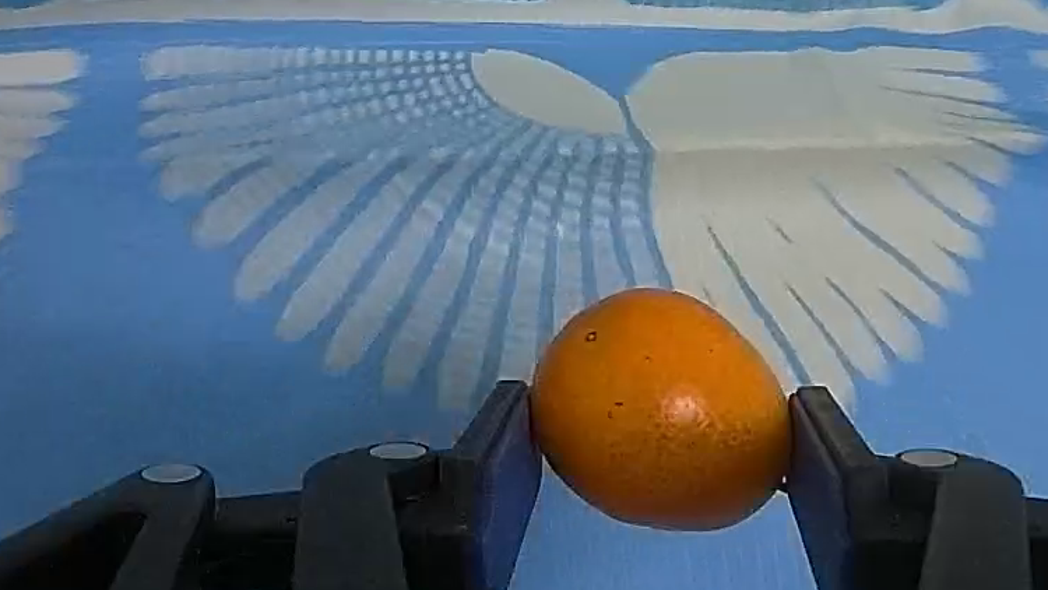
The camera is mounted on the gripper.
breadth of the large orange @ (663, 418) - 3.7 cm
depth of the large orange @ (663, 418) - 13.3 cm
